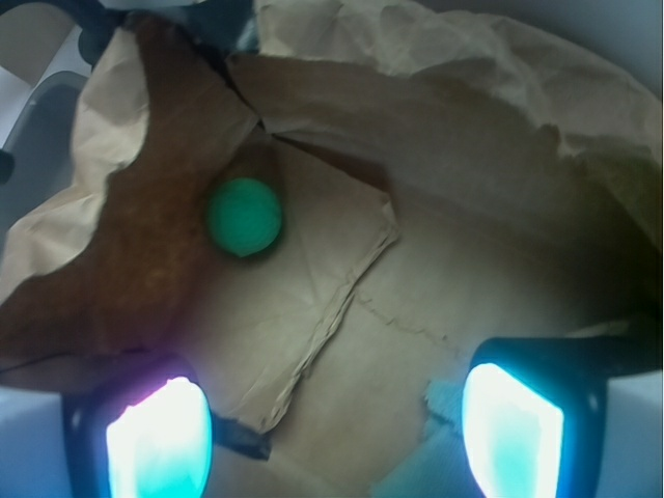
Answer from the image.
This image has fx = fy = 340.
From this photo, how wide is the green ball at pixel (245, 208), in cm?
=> 4.3 centimetres
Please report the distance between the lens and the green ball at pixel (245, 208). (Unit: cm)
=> 19.2 centimetres
